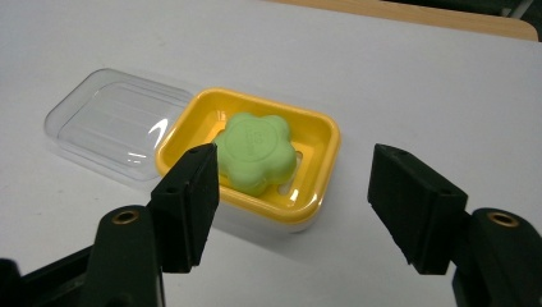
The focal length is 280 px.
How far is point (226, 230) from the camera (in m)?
0.212
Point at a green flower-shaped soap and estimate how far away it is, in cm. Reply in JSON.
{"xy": [256, 151], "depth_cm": 19.3}
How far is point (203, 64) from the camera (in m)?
0.316
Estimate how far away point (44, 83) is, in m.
0.317
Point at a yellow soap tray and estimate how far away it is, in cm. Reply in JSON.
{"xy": [192, 131], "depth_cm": 23.9}
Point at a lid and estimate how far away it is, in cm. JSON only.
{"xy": [108, 124], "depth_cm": 27.8}
